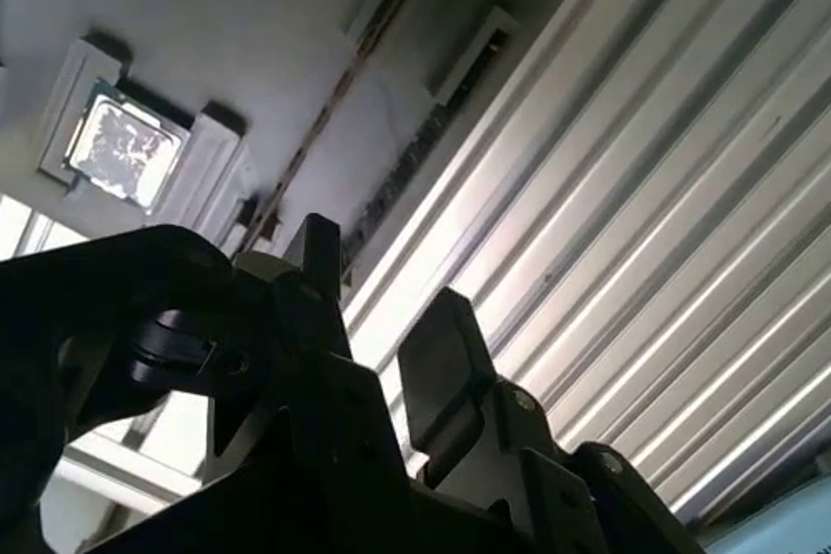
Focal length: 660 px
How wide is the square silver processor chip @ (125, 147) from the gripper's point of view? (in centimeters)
3.6 cm
